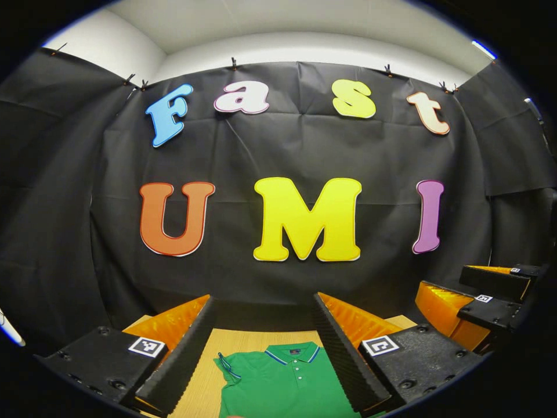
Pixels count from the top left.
- line length the black cloth wall located at (270,151) to the point at (328,200): 8.7 inches.
- the black cloth wall located at (270,151) depth value: 19.2 inches.
- the point at (328,200) observed depth: 19.4 inches.
- depth to the point at (196,158): 18.7 inches.
- distance from camera to the point at (123,228): 17.5 inches.
- 3D dist the point at (280,229) to the point at (123,228): 19.9 inches.
